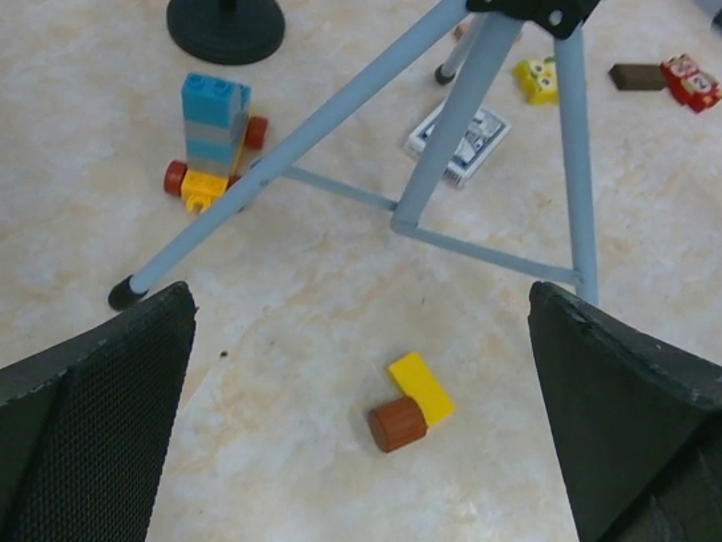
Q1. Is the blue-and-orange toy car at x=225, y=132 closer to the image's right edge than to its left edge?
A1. no

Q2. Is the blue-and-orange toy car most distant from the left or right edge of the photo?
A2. right

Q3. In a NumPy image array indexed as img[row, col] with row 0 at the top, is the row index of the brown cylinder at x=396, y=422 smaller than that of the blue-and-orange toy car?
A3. no

